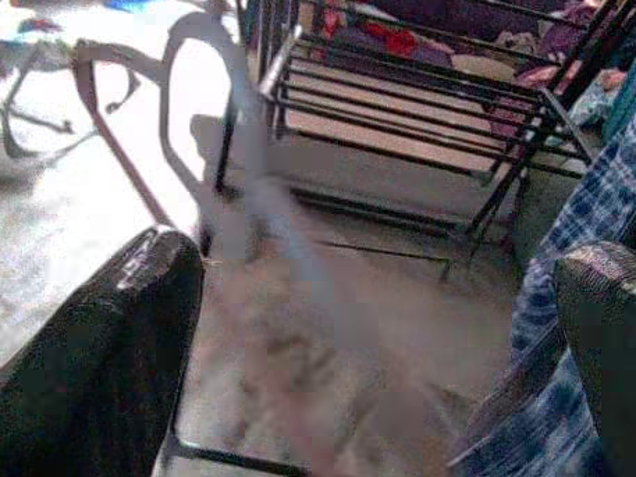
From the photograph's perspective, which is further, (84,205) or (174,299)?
(84,205)

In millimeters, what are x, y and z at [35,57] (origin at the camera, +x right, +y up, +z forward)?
(-625, 401, 1261)

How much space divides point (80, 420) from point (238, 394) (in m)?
0.911

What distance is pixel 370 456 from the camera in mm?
893

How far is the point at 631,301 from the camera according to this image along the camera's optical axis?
0.252 feet

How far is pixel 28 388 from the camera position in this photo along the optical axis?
2.40 inches

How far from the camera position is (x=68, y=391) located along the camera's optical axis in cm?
6.1

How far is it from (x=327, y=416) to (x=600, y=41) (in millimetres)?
762

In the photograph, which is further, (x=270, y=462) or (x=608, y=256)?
(x=270, y=462)

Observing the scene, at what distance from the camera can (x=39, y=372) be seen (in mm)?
63

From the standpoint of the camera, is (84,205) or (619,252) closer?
(619,252)

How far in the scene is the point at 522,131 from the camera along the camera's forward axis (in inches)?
43.52

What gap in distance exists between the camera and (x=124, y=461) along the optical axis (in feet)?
0.234

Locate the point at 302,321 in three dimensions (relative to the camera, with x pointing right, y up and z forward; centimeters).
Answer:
(-2.8, -16.2, 109.5)

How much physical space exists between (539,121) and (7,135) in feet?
3.647

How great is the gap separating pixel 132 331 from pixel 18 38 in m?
1.362

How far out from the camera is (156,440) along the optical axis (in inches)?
3.25

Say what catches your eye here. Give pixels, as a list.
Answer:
- blurred pale hanger (290, 235)
